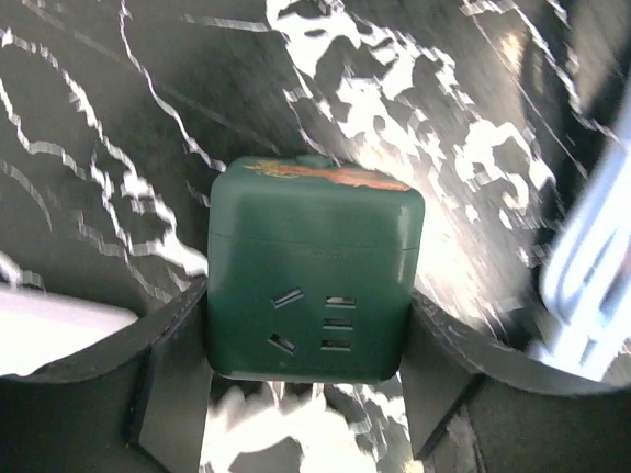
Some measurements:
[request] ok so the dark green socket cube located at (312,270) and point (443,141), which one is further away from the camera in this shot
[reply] The farther one is point (443,141).
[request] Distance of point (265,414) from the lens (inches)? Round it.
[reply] 7 inches or so.
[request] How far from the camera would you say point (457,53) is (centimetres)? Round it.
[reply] Looks like 17 centimetres.
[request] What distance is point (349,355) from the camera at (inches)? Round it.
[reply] I'd say 5 inches.
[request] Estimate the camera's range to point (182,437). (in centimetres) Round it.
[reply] Approximately 10 centimetres.
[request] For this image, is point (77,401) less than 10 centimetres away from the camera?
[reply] Yes
